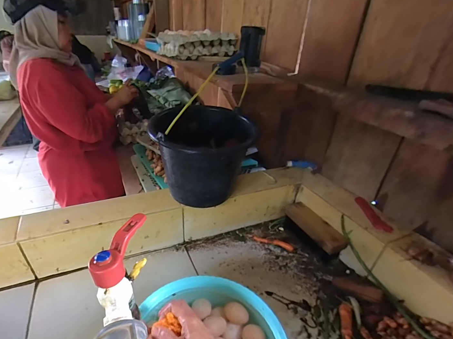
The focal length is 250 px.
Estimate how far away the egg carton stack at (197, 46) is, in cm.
118.5
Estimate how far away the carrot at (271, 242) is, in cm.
76.8
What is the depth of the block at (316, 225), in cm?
74.5
